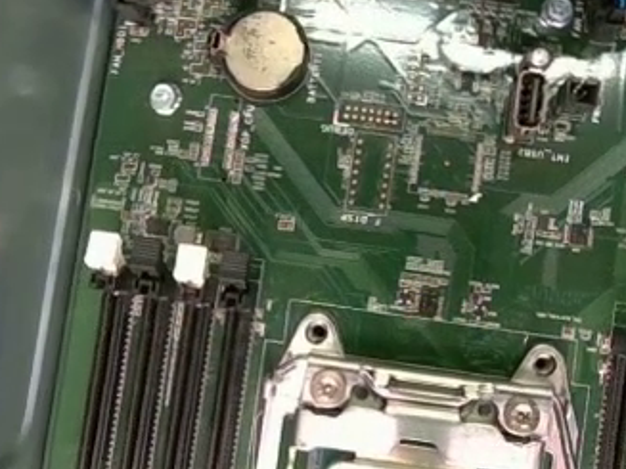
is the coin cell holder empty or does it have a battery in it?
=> it has a round, silvery battery in it.
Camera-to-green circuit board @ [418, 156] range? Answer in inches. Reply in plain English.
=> Looking through the camera, the green circuit board @ [418, 156] is about 7.4 inches away.
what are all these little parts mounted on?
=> they're mounted on a green printed circuit board.
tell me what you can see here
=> it's a close view of a green computer motherboard. there's a shiny metal processor bracket at the bottom, long dark memory slots with black and white latches at the lower left, and a round coin battery near the top. small chips, pin headers and a usb port are spread over the rest.
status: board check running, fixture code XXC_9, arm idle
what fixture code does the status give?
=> it's XXC_9
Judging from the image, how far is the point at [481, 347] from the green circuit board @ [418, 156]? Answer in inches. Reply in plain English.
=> The straight-line distance between the point at [481, 347] and the green circuit board @ [418, 156] is 2.0 inches.
